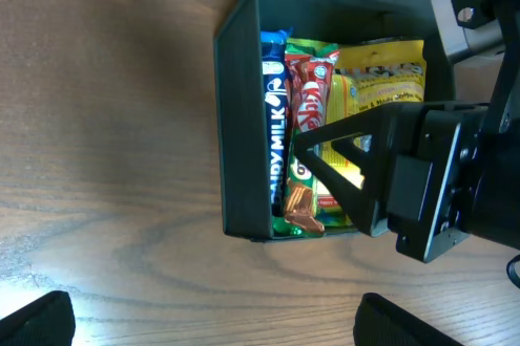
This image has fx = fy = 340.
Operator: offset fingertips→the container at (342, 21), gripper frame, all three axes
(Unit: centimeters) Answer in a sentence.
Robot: Measured from the fingertips in the gripper frame, the container at (342, 21) lies 11.1 cm to the right, 7.4 cm up and 25.0 cm forward.
